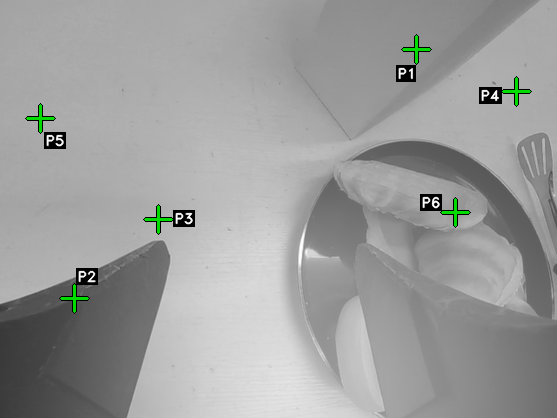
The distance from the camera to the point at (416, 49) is 27 cm.
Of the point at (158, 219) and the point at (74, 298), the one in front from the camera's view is the point at (74, 298).
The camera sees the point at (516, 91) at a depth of 48 cm.
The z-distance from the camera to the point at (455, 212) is 26 cm.
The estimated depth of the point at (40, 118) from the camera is 33 cm.
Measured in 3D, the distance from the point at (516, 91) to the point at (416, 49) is 32 cm.
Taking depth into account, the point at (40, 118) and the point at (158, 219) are 15 cm apart.
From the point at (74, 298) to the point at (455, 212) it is 26 cm.
